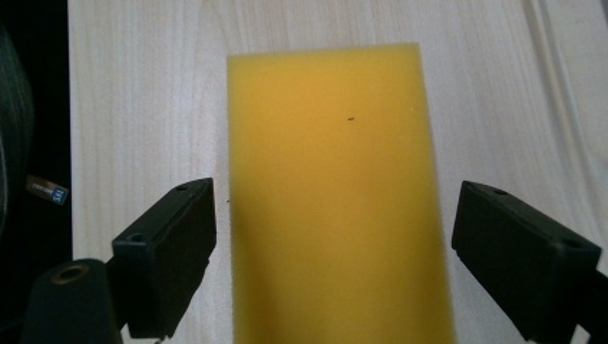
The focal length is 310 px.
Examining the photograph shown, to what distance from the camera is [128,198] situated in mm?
140

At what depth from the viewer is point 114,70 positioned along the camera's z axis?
150 millimetres

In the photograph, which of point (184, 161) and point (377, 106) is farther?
point (184, 161)

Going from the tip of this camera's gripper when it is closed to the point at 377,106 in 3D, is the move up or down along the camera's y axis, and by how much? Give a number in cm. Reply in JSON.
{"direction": "up", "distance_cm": 2.9}

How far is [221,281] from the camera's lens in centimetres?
13.3

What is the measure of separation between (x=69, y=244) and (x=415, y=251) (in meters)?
0.259

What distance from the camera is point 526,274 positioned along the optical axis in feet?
0.219

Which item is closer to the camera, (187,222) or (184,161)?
(187,222)

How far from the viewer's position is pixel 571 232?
6.4 cm

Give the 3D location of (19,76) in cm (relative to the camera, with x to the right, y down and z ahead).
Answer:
(-22.6, -7.6, 24.6)

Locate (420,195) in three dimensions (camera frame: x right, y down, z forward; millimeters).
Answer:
(38, 8, 101)

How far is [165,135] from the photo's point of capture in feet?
0.472

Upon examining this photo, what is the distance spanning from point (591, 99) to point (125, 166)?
213mm

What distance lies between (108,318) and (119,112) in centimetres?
12.3

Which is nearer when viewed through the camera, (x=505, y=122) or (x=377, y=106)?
(x=377, y=106)

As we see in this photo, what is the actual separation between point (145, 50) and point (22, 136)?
0.542 ft

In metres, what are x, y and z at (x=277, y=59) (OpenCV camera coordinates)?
(-0.009, -0.040, 0.110)

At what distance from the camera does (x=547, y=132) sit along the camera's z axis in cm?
13.7

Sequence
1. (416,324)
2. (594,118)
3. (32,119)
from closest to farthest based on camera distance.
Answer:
(416,324) → (594,118) → (32,119)

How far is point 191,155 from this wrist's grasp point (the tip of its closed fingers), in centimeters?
6.8

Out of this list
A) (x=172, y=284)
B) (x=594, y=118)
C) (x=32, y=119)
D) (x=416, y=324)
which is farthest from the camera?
(x=32, y=119)

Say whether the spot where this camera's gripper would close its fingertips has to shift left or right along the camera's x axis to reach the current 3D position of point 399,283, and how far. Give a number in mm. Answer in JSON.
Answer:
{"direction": "right", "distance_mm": 21}

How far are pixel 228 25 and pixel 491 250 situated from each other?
5.66 inches

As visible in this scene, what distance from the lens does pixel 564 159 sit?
135mm

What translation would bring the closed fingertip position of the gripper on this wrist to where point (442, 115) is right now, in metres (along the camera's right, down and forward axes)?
(0.054, -0.032, 0.028)

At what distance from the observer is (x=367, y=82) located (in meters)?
0.107

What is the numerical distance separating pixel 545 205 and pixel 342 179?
97 mm
